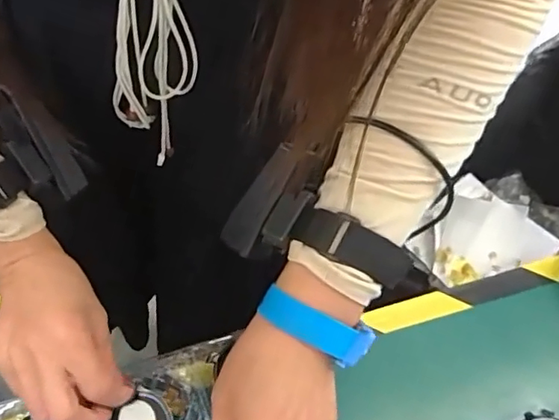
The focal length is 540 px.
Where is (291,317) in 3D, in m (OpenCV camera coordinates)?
(0.004, 0.062, 0.311)

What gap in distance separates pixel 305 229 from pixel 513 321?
0.279 meters

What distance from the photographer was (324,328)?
0.313 metres

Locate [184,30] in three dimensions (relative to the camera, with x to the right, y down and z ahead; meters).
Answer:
(-0.062, -0.109, 0.339)

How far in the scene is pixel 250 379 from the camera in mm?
293

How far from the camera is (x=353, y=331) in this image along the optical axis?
0.314 m

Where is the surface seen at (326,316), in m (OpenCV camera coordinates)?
(0.023, 0.062, 0.314)

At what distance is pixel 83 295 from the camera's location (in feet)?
1.057

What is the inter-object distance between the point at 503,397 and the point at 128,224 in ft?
1.482

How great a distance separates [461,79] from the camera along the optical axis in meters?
0.296

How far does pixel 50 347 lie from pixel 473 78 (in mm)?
268

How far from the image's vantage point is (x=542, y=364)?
0.484m

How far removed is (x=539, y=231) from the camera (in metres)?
1.130

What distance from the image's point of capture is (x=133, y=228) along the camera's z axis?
68.0 cm

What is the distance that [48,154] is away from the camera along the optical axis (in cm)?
33.2
